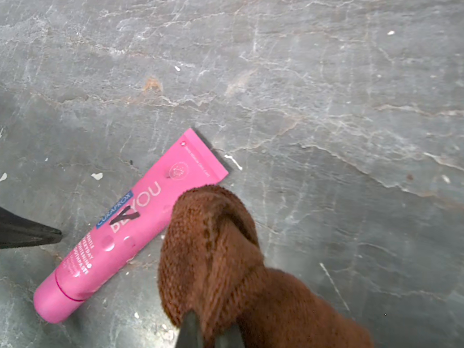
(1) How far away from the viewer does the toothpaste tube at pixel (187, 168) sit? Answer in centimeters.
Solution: 20.5 cm
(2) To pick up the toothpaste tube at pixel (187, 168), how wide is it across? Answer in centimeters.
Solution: 3.2 cm
